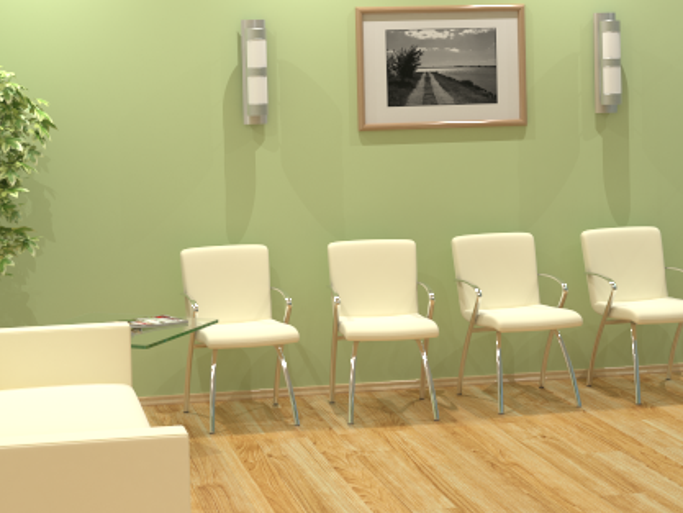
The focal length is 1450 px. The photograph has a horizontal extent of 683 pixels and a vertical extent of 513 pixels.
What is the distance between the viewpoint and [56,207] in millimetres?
7866

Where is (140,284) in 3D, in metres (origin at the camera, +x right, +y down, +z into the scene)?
(-1.11, 0.15, 8.02)

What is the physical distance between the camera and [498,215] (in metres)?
8.46

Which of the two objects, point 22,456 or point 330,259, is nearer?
point 22,456

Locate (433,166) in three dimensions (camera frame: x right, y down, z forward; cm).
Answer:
(52, -52, 833)

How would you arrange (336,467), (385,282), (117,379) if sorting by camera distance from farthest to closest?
(385,282) > (336,467) > (117,379)

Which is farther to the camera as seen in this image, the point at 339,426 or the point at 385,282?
the point at 385,282

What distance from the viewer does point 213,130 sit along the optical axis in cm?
802

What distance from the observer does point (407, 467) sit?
6802 mm

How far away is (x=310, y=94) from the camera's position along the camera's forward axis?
8.12m

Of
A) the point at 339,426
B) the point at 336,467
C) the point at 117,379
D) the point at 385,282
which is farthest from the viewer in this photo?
the point at 385,282

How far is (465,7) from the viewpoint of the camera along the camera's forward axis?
825cm

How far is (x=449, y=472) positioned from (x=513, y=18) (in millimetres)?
2885

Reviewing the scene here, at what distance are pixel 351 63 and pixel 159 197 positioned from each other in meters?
1.32

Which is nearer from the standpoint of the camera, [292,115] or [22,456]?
[22,456]

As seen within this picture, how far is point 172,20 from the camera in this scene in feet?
25.9

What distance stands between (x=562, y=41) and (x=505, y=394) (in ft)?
6.69

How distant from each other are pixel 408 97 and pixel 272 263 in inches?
47.8

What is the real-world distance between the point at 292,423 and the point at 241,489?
1.20 meters

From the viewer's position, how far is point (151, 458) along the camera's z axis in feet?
14.4

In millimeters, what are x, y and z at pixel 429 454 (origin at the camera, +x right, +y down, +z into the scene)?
(412, 927, 7025)

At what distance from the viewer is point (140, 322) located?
23.2 feet

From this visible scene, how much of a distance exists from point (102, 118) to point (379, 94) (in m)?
1.57
